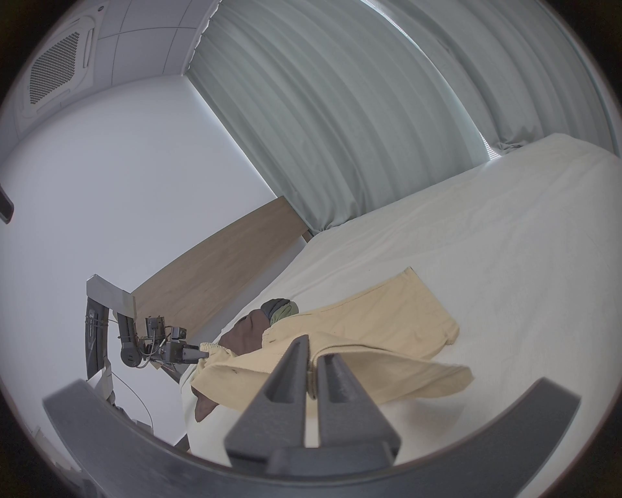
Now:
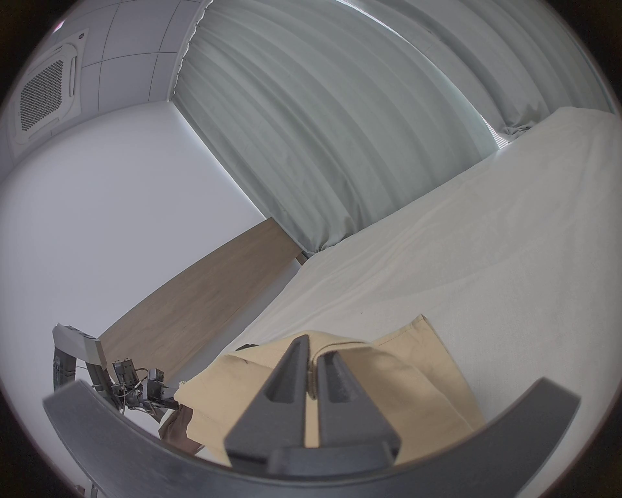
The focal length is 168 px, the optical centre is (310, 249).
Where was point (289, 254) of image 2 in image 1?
[297, 231]
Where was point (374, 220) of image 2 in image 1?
[375, 207]
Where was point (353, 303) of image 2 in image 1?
[362, 265]
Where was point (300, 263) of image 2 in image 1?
[306, 239]
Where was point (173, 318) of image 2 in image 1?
[196, 282]
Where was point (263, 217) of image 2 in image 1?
[275, 195]
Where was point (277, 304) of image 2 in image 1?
[291, 271]
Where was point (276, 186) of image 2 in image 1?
[290, 168]
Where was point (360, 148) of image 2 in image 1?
[371, 144]
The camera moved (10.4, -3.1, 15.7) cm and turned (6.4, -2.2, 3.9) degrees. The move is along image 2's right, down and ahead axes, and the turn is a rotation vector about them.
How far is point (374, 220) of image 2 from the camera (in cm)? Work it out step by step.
In image 1: (375, 207)
Lens distortion: small
Without the rotation = (375, 207) rotated by (-6.4, 2.2, -3.9) degrees = (379, 222)
Shift in x = 379 - 374 = 5 px, too small to triangulate
Estimated depth ~ 98.2 cm
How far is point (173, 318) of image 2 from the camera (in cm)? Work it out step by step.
In image 1: (196, 282)
Lens distortion: too large to triangulate
Estimated depth ~ 69.6 cm
